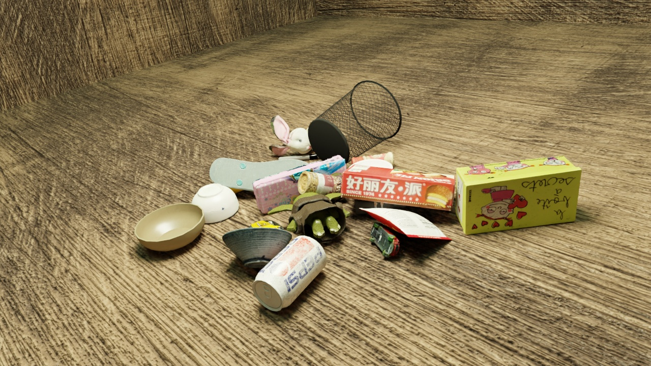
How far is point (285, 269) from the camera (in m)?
0.80
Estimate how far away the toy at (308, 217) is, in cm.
99.2
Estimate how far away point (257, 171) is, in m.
1.15
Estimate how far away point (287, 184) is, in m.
1.10
